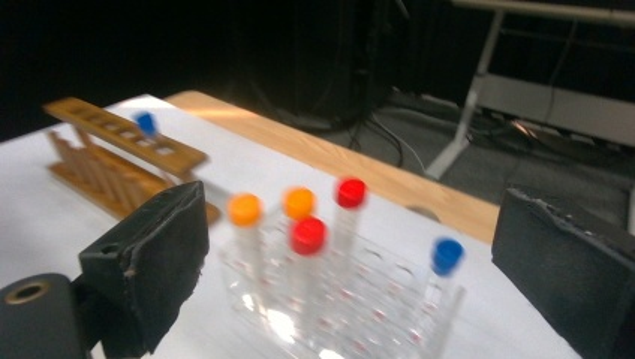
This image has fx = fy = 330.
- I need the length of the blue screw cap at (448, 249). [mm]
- 22 mm
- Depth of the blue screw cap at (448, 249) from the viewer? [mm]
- 184 mm
